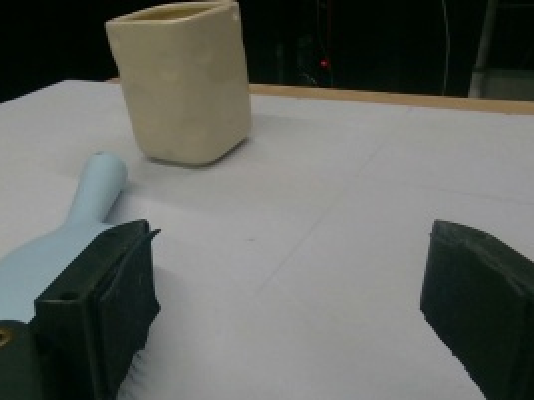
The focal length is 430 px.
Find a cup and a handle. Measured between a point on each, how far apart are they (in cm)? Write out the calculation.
Cup: pixel (176, 40), depth: about 28.1 cm
Handle: pixel (104, 174), depth: about 28.5 cm
Offset in the image plane: about 9.9 cm
Depth offset = 28.5 - 28.1 = 0.4 cm
Straight-line distance = sqrt(offset in the image plane^2 + depth offset^2) = sqrt(9.9^2 + 0.4^2) = 9.9 cm
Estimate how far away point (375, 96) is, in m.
0.487
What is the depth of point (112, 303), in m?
0.077
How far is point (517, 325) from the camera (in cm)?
7.2
